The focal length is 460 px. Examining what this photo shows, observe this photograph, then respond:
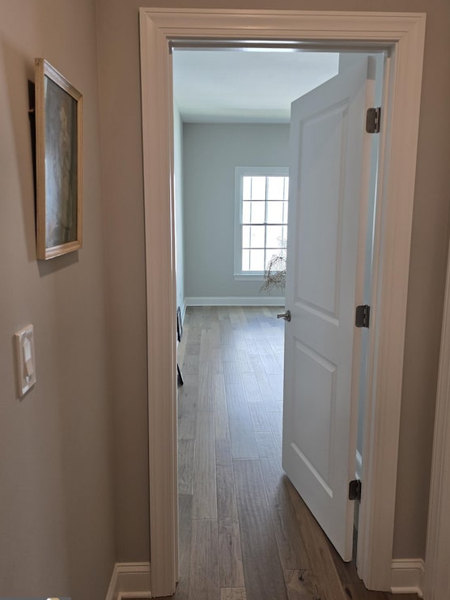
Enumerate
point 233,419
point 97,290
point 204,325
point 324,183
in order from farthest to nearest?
point 204,325 > point 233,419 > point 324,183 > point 97,290

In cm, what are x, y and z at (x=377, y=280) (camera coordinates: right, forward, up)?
(57, 173, 7)

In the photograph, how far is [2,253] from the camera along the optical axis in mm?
820

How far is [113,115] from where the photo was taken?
1.58m

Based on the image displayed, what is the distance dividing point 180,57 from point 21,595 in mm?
3649

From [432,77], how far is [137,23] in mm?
1030

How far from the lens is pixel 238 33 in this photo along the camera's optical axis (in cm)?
152

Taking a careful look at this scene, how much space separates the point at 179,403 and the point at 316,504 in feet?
5.24

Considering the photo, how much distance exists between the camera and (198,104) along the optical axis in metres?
5.55

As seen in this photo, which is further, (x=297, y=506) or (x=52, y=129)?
(x=297, y=506)

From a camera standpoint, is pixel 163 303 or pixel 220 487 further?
pixel 220 487

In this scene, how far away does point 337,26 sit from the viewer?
1.52 meters

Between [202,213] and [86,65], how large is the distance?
5706mm

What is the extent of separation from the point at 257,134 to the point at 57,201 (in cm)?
636

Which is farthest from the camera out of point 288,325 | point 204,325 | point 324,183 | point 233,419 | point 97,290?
point 204,325

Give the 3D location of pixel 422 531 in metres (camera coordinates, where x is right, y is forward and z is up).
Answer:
(0.80, 1.90, -0.94)

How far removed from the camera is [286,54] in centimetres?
352

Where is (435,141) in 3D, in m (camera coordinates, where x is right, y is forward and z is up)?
(0.75, 1.64, 0.57)

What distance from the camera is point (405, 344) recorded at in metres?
1.76

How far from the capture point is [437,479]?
177 cm

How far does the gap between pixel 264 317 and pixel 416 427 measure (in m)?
4.85

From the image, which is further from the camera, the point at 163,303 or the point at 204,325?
the point at 204,325

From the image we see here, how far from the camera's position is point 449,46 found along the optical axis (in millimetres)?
1575
